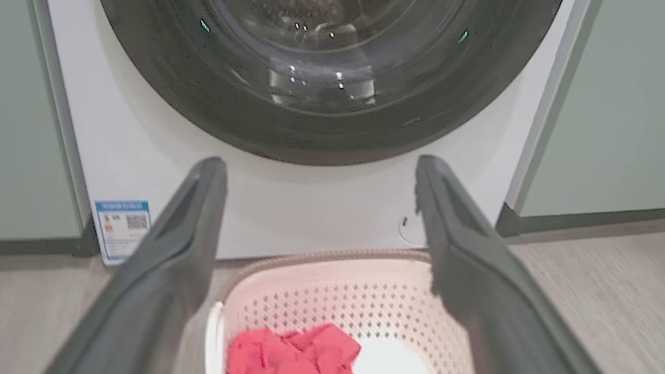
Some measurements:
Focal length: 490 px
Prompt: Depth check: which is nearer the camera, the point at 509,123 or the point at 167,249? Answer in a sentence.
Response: Of the point at 167,249 and the point at 509,123, the one nearer the lens is the point at 167,249.

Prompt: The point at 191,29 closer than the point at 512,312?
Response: nope

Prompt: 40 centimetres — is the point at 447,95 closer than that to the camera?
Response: nope

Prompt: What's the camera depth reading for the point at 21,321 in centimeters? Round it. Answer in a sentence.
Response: The point at 21,321 lies at roughly 68 centimetres from the camera.

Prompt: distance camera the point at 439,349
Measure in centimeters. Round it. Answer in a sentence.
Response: The camera sees the point at 439,349 at a depth of 64 centimetres.

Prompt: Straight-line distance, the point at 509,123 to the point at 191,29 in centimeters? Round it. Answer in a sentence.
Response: The Euclidean distance from the point at 509,123 to the point at 191,29 measures 43 centimetres.

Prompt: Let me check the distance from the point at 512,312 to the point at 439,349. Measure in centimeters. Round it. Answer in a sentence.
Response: Going straight from the point at 512,312 to the point at 439,349 covers 60 centimetres.

